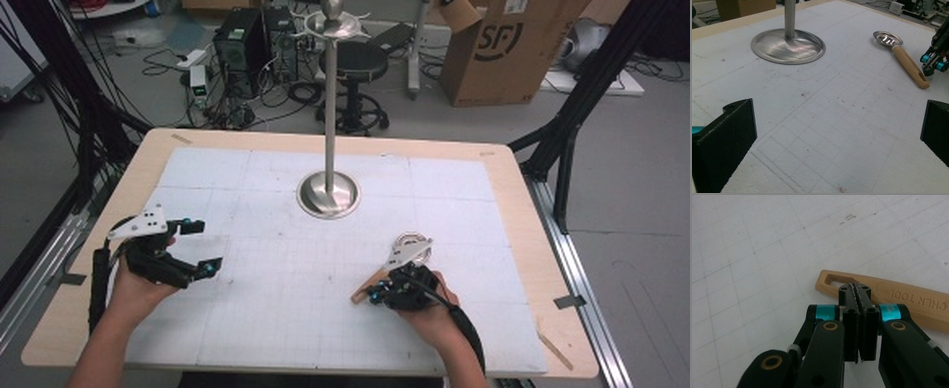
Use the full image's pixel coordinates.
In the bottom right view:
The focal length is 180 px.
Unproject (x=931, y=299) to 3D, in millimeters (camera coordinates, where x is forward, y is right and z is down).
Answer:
(96, 65, 4)

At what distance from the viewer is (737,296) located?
142mm

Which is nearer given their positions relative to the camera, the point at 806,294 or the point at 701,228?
the point at 806,294

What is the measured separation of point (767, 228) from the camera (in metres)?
0.163

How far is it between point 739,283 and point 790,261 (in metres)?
0.045

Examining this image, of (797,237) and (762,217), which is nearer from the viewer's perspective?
(797,237)

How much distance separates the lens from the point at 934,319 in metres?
0.094

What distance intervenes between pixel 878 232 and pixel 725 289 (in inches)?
5.17

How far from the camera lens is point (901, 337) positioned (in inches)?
2.30

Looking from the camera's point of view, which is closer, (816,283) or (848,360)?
(848,360)

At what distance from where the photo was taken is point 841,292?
0.095 metres

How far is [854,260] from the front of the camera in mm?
129

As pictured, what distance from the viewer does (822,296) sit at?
12.4 cm

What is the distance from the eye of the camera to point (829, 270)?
0.409 ft

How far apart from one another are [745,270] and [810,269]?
5.7cm

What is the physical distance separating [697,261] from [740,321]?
0.264 feet

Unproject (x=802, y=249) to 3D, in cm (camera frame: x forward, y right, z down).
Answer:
(14.4, -1.4, -3.4)
